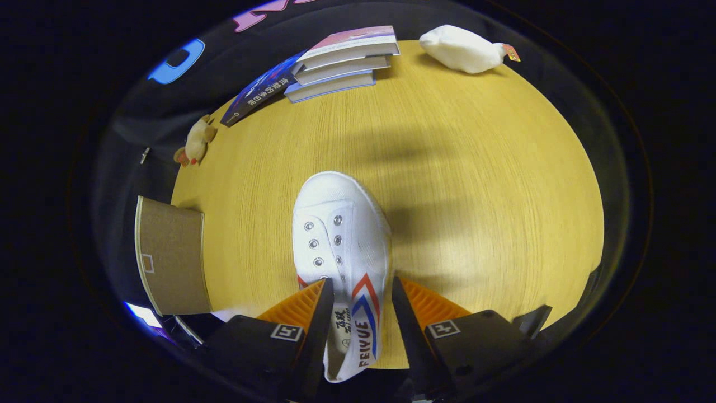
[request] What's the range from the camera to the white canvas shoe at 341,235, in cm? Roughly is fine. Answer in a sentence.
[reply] The white canvas shoe at 341,235 appears at a camera distance of 14 cm.
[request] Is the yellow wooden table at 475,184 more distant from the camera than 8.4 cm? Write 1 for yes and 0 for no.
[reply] 1
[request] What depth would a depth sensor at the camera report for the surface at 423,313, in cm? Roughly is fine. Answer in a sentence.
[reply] The distance from the camera to the surface at 423,313 comes out to 9 cm.
